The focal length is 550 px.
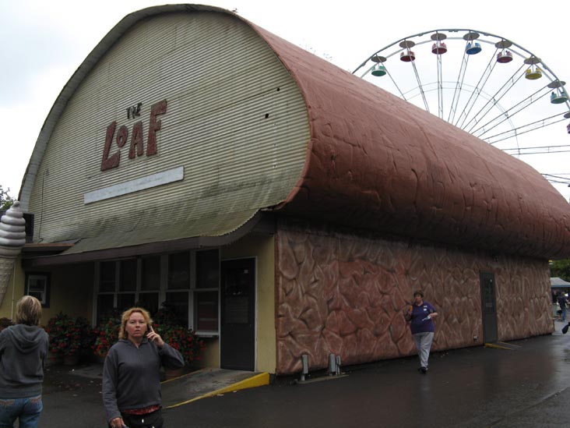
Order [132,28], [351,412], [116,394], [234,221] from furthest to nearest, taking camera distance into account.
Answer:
[132,28]
[234,221]
[351,412]
[116,394]

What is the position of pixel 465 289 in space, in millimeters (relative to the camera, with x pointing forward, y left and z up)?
(16016, -5219, -2187)

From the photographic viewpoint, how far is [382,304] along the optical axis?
12.5 m

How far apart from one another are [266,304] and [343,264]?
220 centimetres

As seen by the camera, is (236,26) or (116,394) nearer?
(116,394)

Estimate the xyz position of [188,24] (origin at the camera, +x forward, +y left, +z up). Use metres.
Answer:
(13.88, 2.43, 4.75)

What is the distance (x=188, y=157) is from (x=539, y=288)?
49.8 ft

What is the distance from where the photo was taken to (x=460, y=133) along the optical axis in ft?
57.8

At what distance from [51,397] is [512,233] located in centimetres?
1370

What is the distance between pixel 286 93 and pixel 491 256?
10307 mm

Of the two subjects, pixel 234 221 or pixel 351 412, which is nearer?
pixel 351 412

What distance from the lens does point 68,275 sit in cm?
1426

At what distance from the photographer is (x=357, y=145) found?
1067 cm

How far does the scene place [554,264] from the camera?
59.6 meters

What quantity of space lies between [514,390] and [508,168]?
1060cm

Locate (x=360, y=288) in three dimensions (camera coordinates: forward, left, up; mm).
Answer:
(11906, -1634, -1609)

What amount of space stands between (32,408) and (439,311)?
38.7 ft

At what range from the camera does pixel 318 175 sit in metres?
9.92

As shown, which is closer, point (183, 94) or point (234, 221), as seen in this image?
point (234, 221)

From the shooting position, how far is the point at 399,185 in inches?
464

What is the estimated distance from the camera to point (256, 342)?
1016 cm

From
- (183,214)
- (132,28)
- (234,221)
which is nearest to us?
(234,221)

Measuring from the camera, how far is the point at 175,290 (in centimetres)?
1198
